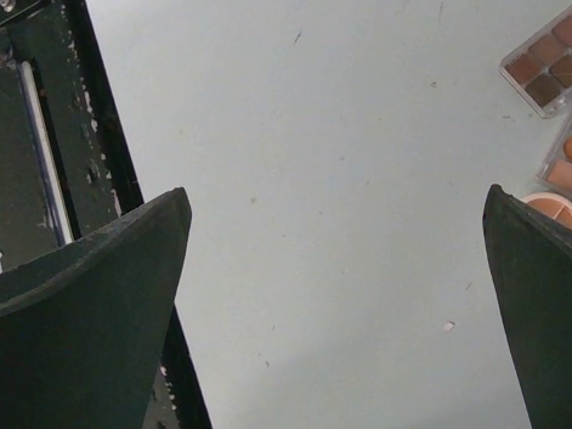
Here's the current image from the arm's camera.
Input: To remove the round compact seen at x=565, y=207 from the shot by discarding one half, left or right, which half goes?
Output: Right
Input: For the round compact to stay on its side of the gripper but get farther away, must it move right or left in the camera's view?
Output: Right
